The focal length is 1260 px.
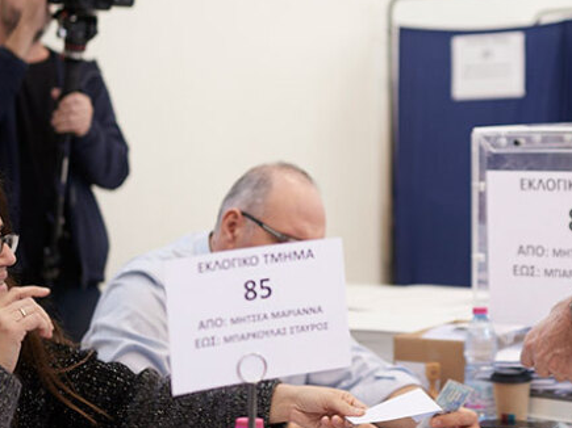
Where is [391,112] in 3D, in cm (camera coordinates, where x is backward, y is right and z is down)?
(-504, 42, -41)

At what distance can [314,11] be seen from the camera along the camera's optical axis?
467cm

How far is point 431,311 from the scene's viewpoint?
10.9ft

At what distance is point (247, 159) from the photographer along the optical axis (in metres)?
4.43

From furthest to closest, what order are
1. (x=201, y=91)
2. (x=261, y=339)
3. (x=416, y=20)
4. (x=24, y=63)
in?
(x=416, y=20), (x=201, y=91), (x=24, y=63), (x=261, y=339)

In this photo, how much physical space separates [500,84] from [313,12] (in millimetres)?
740

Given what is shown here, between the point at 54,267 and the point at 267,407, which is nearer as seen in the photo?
the point at 267,407

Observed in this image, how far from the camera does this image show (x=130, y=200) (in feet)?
13.2

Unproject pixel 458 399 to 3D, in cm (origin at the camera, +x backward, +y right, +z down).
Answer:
(-198, 27, 29)

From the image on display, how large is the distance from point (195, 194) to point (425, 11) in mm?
1479

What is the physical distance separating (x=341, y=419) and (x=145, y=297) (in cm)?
52

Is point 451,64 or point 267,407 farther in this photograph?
point 451,64

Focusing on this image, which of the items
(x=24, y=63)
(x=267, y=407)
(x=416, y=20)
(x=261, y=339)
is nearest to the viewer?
(x=261, y=339)

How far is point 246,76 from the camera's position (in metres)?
4.41

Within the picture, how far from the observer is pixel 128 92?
3985mm

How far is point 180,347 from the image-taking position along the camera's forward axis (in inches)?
51.8

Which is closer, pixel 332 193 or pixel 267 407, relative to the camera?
pixel 267 407

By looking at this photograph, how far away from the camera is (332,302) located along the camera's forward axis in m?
1.37

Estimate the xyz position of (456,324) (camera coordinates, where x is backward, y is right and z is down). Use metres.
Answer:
(-2.69, 0.37, 0.24)

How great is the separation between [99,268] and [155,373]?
1.58 metres

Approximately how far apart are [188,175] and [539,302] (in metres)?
2.10

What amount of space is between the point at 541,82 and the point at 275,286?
3.32 m

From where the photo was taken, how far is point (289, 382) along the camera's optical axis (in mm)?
2286
